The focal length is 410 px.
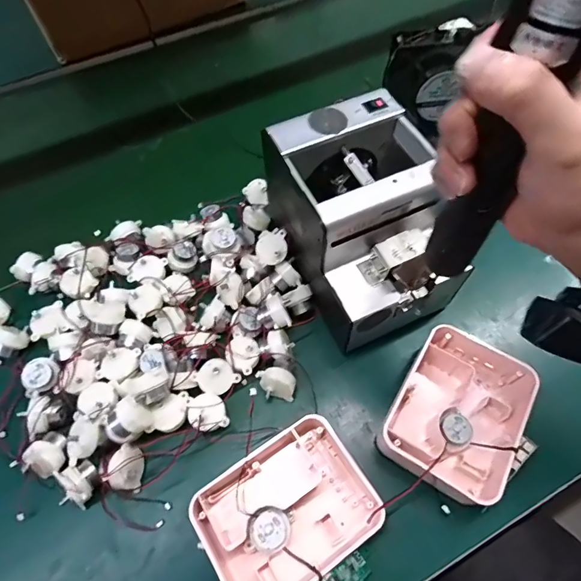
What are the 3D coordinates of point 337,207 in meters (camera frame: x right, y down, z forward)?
(0.036, -0.065, 0.319)

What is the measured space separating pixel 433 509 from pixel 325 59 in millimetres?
587

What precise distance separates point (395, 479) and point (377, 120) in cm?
31.6

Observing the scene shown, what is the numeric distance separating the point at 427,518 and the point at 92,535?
10.96 inches

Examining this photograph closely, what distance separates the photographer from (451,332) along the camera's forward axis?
38.2cm

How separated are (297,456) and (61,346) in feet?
0.807

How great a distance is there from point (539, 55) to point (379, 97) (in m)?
0.219

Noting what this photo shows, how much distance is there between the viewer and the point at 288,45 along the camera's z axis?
41.01 inches

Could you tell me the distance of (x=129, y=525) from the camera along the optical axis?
1.123 ft

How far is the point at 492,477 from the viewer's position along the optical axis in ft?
1.132

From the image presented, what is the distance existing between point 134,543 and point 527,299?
440mm

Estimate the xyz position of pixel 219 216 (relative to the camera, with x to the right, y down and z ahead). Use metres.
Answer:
(-0.081, -0.084, 0.470)

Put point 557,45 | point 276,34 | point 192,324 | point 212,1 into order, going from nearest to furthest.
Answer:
1. point 557,45
2. point 192,324
3. point 212,1
4. point 276,34

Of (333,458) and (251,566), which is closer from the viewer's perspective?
(251,566)

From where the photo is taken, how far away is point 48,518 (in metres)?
0.346

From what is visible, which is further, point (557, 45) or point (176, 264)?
point (176, 264)

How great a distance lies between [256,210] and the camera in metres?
0.471

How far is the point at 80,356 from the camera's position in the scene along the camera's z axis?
390 mm

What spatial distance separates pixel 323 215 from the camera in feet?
1.034

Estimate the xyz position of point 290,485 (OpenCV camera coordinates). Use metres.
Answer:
(0.000, 0.168, 0.353)

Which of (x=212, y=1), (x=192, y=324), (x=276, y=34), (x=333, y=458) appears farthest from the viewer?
(x=276, y=34)

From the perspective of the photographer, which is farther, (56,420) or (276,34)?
(276,34)

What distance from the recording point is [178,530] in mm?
343
